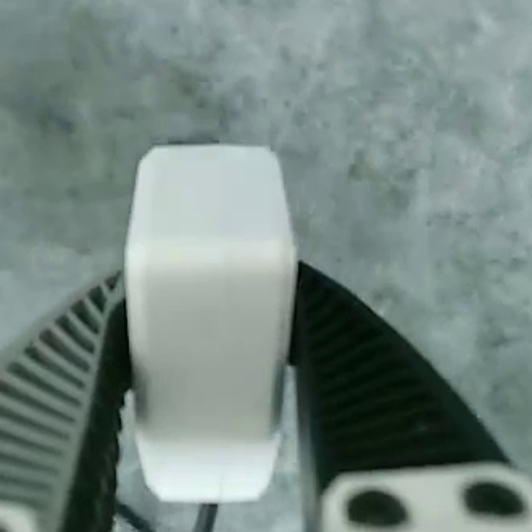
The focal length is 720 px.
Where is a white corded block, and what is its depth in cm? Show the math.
Position in the image: (210, 268)
Opposite edges: (129, 324), (289, 324)
Span in pixels = 289 - 129 = 160 px
Physical span ≈ 2.3 cm
Distance = focal length · physical span / span in pixels = 720 · 2.3 / 160 = 10.3 cm
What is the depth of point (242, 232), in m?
0.102
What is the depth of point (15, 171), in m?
0.139
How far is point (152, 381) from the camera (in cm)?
11.0
